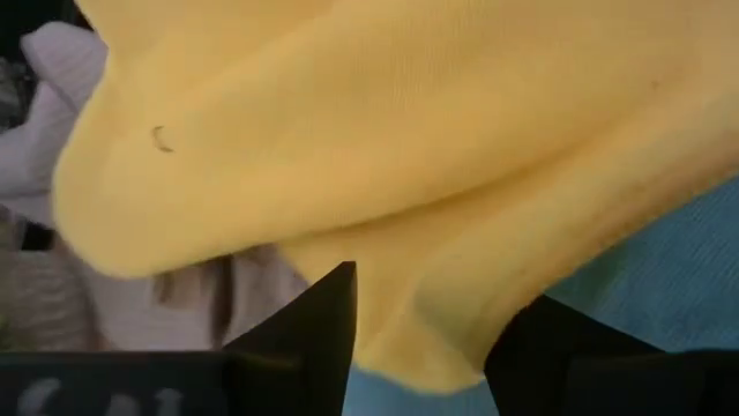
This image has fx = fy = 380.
### Which is nearest the camera out of pixel (181, 320) and pixel (661, 294)?
A: pixel (661, 294)
B: pixel (181, 320)
A: pixel (661, 294)

### As seen in the photo, which lies farther from the camera: pixel (344, 377) or pixel (54, 270)?
A: pixel (344, 377)
B: pixel (54, 270)
B: pixel (54, 270)

### Is pixel (321, 339) or is pixel (351, 290) the farther one from the camera?
A: pixel (351, 290)
B: pixel (321, 339)
A: pixel (351, 290)

### Tell me if pixel (656, 290) is beyond 0.27 m from the camera.
A: Yes
B: No
B: No

### Say how far pixel (321, 339) is from pixel (344, 377).
A: 0.026 m
B: 0.045 m
C: 0.081 m
D: 0.014 m
A: 0.026 m

